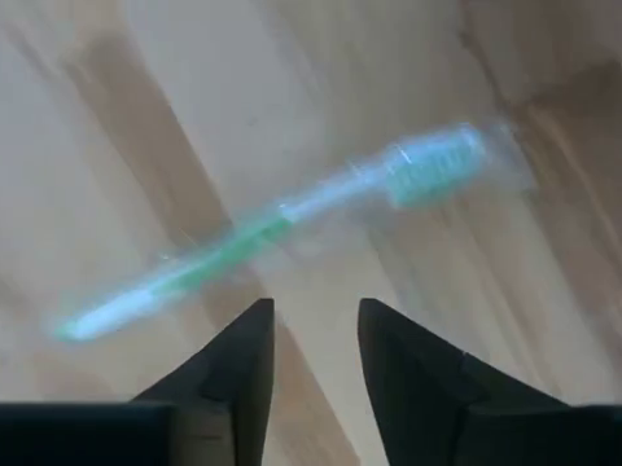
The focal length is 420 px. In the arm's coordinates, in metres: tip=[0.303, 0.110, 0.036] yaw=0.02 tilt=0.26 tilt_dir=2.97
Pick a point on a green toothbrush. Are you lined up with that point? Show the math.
Green toothbrush: pixel (271, 240)
Spot straight below the gripper: (347, 251)
Error right in the picture ≈ -0.029 m
Error up in the picture ≈ 0.003 m
Picture right, in the arm's axes = (cos(yaw), sin(yaw)) = (cos(0.02), sin(0.02)) = (1.000, 0.020)
Picture up, in the arm's axes = (-sin(yaw), cos(yaw)) = (-0.020, 1.000)
Move = error right · picture right + error up · picture up = -0.029 · (1.000, 0.020) + 0.003 · (-0.020, 1.000) = (-0.029, 0.002) m
Goal = tip + move = (0.303, 0.110) + (-0.029, 0.002) = (0.274, 0.112) m
Length of the move = √((-0.029)² + 0.002²) = 0.029 m
Lined up (within 0.02 m)? 0.029 ≥ 0.02, so no
